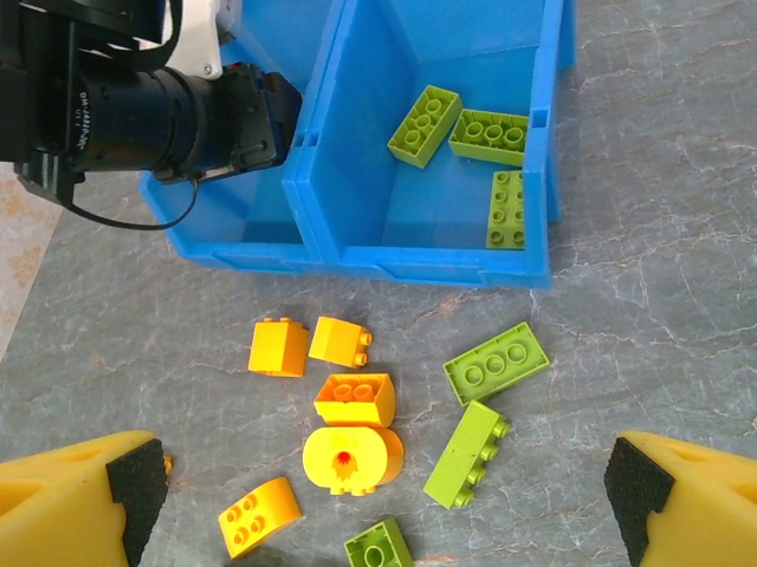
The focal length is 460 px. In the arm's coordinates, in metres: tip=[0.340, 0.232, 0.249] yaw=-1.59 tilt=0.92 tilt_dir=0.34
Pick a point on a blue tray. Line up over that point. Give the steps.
Blue tray: pixel (355, 254)
Where the gripper would land: (537, 463)
Error right in the picture ~ -0.100 m
Error up in the picture ~ 0.137 m
Picture right, in the arm's axes = (cos(yaw), sin(yaw)) = (cos(-1.59), sin(-1.59)) = (-0.019, -1.000)
Picture up, in the arm's axes = (-sin(yaw), cos(yaw)) = (1.000, -0.019)
Move = error right * picture right + error up * picture up = -0.100 * (-0.019, -1.000) + 0.137 * (1.000, -0.019) = (0.139, 0.097) m
Goal = tip + move = (0.340, 0.232) + (0.139, 0.097) = (0.479, 0.329) m
Distance to move = sqrt(0.139**2 + 0.097**2) = 0.169 m
Lined up before the move (within 0.02 m)? 0.169 >= 0.02, so no
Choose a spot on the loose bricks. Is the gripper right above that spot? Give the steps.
Loose bricks: pixel (498, 360)
Where the gripper would land: (537, 463)
Error right in the picture ~ -0.016 m
Error up in the picture ~ 0.065 m
Picture right, in the arm's axes = (cos(yaw), sin(yaw)) = (cos(-1.59), sin(-1.59)) = (-0.019, -1.000)
Picture up, in the arm's axes = (-sin(yaw), cos(yaw)) = (1.000, -0.019)
Move = error right * picture right + error up * picture up = -0.016 * (-0.019, -1.000) + 0.065 * (1.000, -0.019) = (0.065, 0.015) m
Goal = tip + move = (0.340, 0.232) + (0.065, 0.015) = (0.405, 0.247) m
Distance to move = sqrt(0.065**2 + 0.015**2) = 0.067 m
Lined up (within 0.02 m)? 0.067 >= 0.02, so no
